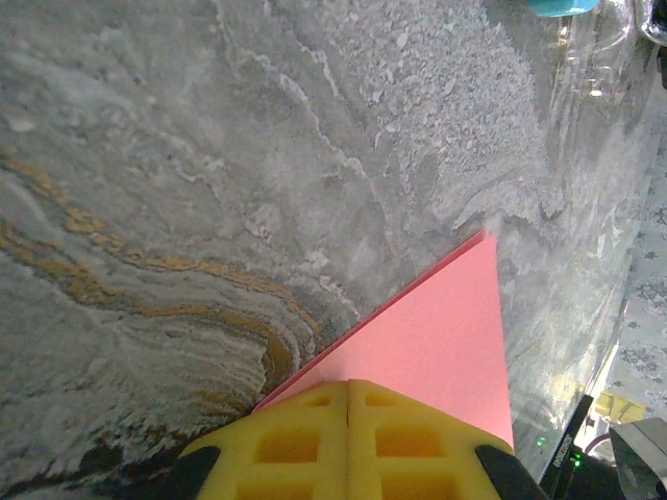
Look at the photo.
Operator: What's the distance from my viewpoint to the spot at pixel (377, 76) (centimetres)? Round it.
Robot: 8 centimetres
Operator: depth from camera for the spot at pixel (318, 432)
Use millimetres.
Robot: 69 millimetres
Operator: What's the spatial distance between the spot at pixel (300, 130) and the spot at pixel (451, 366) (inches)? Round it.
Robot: 4 inches
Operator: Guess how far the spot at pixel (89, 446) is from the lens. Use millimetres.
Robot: 55 millimetres
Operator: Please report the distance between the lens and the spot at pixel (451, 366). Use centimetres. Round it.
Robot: 14 centimetres
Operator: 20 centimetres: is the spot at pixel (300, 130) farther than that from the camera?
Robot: no
